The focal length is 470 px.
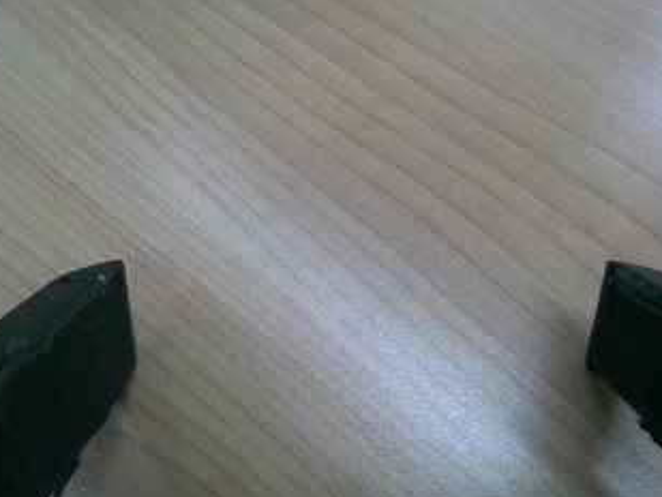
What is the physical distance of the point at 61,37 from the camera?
0.139 metres

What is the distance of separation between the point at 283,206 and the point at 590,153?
0.081 metres

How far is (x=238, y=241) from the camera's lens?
0.109m

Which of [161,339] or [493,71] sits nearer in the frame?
[161,339]

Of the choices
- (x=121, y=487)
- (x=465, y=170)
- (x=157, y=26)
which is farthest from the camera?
(x=157, y=26)

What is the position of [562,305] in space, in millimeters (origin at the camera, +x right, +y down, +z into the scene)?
(51, 13, 103)

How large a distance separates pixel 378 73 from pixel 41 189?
0.095 metres

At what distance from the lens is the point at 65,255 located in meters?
0.107

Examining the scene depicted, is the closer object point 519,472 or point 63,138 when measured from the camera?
point 519,472

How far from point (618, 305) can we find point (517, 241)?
0.036 metres

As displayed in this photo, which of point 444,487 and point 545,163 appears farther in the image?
point 545,163

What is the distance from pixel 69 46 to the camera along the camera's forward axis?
5.42 inches

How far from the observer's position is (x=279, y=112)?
12.7 centimetres

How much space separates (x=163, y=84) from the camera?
0.131 meters

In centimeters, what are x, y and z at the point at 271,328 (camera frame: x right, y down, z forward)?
(-1.3, 1.7, 10.0)

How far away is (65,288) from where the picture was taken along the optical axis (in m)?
0.073

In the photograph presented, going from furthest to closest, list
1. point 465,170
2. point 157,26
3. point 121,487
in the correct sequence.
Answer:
point 157,26 → point 465,170 → point 121,487

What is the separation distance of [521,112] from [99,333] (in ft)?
0.382

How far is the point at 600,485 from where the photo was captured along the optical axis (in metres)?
0.088

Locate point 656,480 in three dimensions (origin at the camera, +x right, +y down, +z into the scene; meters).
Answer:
(0.061, 0.044, 0.088)

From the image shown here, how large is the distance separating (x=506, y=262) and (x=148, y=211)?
0.281 feet

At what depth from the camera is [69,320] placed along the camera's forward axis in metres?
0.066

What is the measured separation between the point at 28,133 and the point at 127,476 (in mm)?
93
